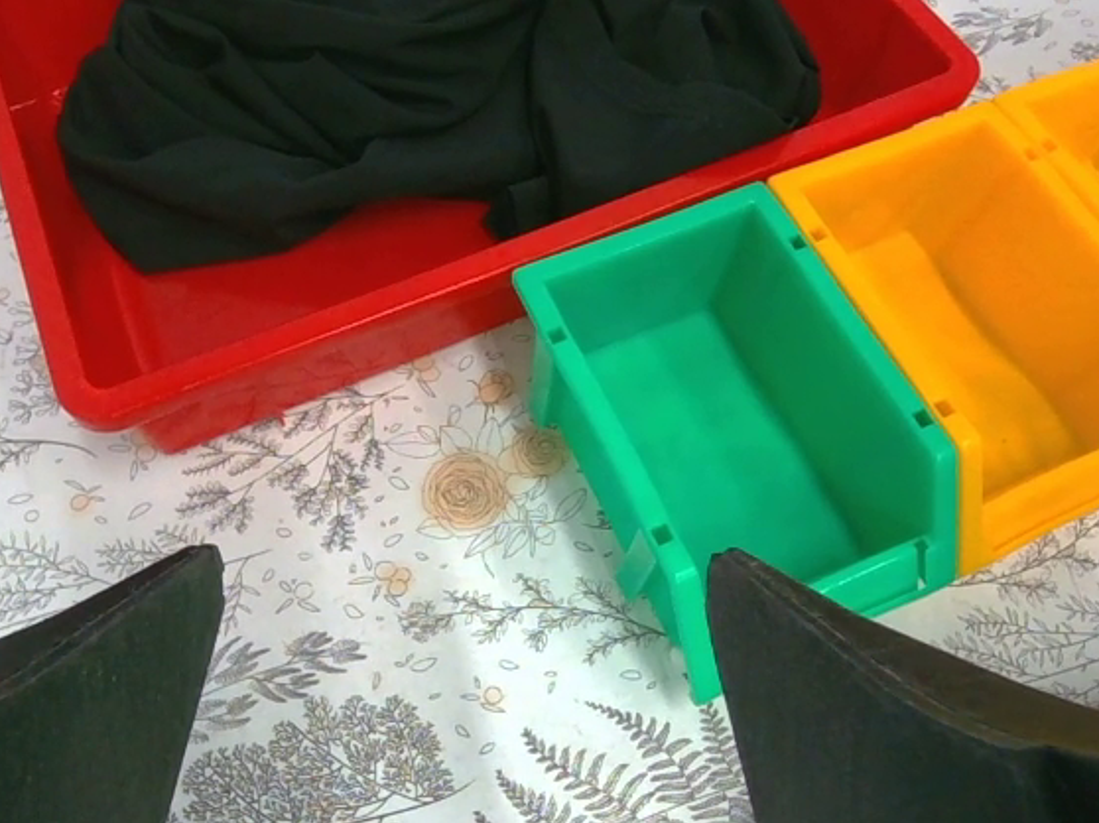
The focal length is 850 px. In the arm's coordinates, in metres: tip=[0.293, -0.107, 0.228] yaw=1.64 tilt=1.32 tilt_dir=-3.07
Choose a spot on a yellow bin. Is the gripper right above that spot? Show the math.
Yellow bin: pixel (1056, 351)
Spot straight below the gripper: (484, 735)
Gap right in the image: about 0.265 m
Gap up in the image: about 0.164 m
Image right, in the arm's axes = (cos(yaw), sin(yaw)) = (cos(1.64), sin(1.64)) = (-0.069, 0.998)
Image up, in the arm's axes = (-sin(yaw), cos(yaw)) = (-0.998, -0.069)
Move = gap right * image right + gap up * image up = 0.265 * (-0.069, 0.998) + 0.164 * (-0.998, -0.069) = (-0.182, 0.253) m
Target = tip + move = (0.293, -0.107) + (-0.182, 0.253) = (0.111, 0.146) m
Length of the move = sqrt((-0.182)^2 + 0.253^2) = 0.312 m
Lined up (within 0.02 m)? 0.312 >= 0.02, so no
